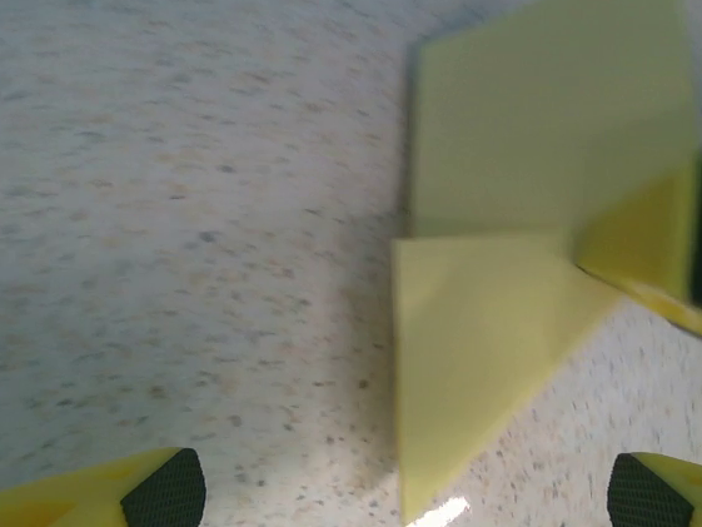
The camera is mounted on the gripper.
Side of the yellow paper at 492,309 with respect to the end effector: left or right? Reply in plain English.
With the gripper as reference, the yellow paper at 492,309 sits to the right.

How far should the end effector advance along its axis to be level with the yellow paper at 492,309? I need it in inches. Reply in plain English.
The fingertips would draw even with the yellow paper at 492,309 after a forward move of 2.7 inches.

